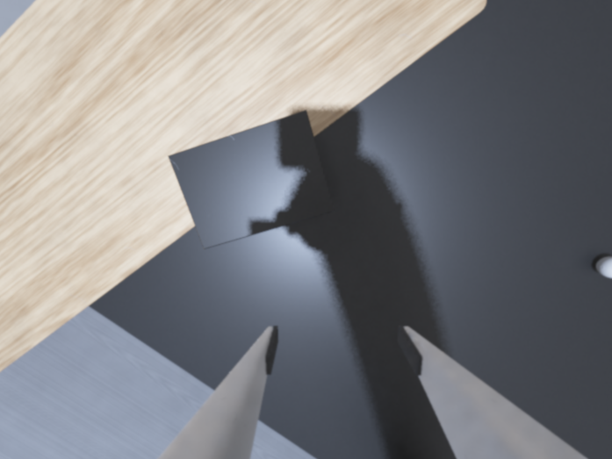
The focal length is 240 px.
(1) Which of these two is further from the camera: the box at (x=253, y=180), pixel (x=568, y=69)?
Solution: Pixel (x=568, y=69).
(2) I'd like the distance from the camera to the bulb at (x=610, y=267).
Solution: 0.234 meters.
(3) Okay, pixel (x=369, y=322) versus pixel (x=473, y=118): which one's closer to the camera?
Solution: Pixel (x=473, y=118).
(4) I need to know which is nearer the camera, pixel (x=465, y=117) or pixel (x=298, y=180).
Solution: Pixel (x=298, y=180).
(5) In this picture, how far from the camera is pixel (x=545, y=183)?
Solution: 0.238 meters.
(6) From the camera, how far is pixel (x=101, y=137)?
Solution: 0.245 meters.
